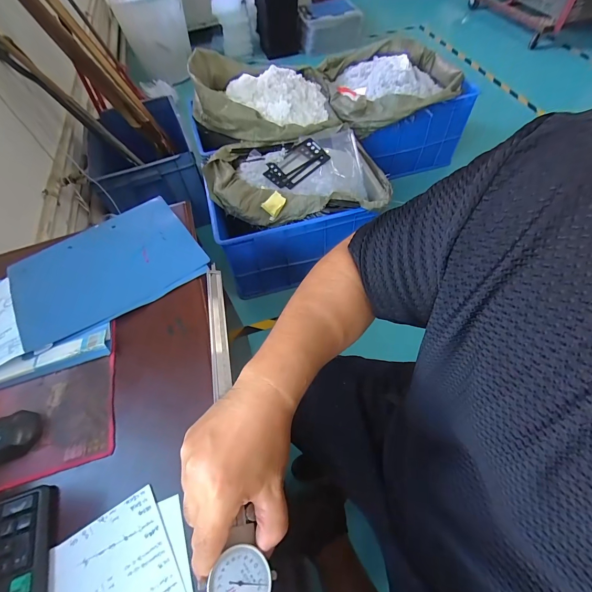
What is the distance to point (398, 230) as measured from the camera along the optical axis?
29.0 cm

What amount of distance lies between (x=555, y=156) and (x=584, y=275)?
0.067m

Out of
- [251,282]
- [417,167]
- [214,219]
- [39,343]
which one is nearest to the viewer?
[39,343]

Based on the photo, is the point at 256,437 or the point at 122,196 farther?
the point at 122,196

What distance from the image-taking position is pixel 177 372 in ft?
1.770

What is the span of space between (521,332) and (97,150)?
1773mm

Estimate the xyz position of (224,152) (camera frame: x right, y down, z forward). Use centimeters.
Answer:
(-27.5, -54.5, 121.8)

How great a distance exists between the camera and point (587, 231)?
0.167 metres

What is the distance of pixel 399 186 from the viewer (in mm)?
1654

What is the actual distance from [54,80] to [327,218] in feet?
4.762

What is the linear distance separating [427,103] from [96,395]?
58.67 inches

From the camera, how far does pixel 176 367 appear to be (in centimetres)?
54.0

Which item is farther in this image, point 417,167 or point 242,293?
point 417,167

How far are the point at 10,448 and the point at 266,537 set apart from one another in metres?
0.397

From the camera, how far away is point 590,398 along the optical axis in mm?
169

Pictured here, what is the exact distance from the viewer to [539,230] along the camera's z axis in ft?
0.585

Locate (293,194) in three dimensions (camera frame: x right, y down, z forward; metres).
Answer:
(-0.011, -0.339, 1.073)

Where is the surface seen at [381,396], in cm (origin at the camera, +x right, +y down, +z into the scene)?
(12.7, 15.0, 46.8)

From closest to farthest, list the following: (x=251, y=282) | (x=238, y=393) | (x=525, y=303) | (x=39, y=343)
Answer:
1. (x=525, y=303)
2. (x=238, y=393)
3. (x=39, y=343)
4. (x=251, y=282)

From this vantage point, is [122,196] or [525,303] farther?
[122,196]

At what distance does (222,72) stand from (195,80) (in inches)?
10.36

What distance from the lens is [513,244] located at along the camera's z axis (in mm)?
195

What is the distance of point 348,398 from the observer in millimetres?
513
